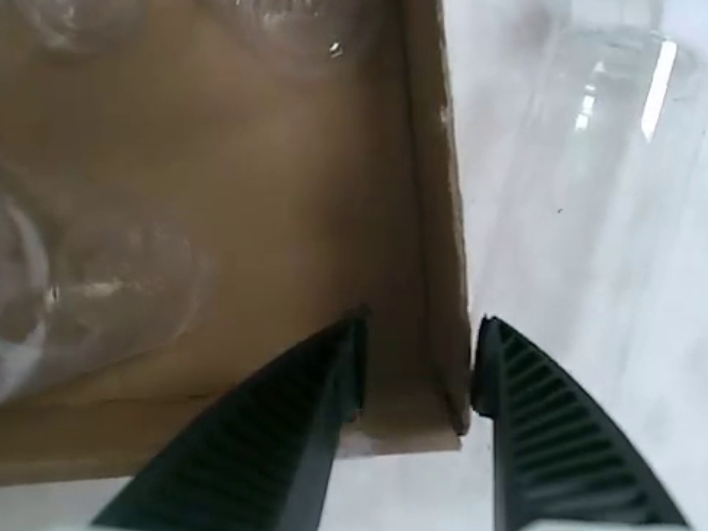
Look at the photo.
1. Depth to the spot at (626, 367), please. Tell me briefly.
19.4 cm or so.
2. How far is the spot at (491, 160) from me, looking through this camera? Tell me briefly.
Depth: 19.9 cm.
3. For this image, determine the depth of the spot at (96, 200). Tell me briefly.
Looks like 18.2 cm.
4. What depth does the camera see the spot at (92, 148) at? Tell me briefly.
I'd estimate 18.7 cm.
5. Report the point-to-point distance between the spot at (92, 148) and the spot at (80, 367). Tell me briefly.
Approximately 6.0 cm.
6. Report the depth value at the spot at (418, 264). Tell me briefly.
About 19.0 cm.
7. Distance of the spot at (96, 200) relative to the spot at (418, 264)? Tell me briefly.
Around 8.9 cm, point to point.
